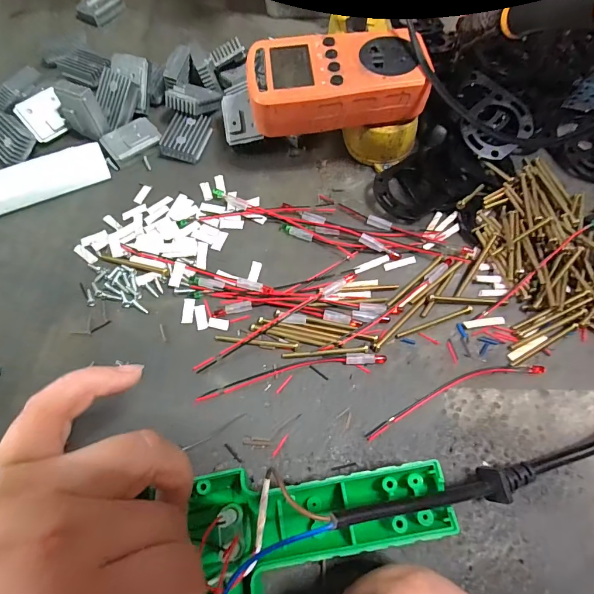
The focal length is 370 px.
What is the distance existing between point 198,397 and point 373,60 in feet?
0.854

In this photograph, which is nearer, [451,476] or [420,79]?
[451,476]

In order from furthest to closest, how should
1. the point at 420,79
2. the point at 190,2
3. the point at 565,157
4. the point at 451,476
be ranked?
1. the point at 190,2
2. the point at 565,157
3. the point at 420,79
4. the point at 451,476

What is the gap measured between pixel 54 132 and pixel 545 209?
0.414m

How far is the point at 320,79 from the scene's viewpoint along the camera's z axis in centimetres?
25.5

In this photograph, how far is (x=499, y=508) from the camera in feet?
0.665

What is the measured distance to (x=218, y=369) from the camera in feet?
0.801

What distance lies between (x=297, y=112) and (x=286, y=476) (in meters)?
0.237

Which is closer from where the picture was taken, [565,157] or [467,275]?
[467,275]

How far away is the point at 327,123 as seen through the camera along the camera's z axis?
10.59 inches

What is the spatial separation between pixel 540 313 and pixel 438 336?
0.074 m

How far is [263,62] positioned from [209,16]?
24.3 centimetres

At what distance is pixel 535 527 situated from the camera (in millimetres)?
198

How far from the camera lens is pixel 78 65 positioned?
0.363m

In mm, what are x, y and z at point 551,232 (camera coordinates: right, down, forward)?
(185, -46, 269)

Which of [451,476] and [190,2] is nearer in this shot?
[451,476]

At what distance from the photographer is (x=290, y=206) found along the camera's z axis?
0.965 ft

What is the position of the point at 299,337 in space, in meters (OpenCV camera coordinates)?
(0.001, 0.027, 0.251)

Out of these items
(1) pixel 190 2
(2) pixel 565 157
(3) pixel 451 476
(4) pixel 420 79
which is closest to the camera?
(3) pixel 451 476

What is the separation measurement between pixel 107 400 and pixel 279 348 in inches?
4.43

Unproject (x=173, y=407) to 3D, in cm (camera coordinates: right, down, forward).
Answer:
(-7.8, 6.9, 23.3)

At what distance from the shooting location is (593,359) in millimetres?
246

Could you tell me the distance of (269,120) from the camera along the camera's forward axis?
261 mm
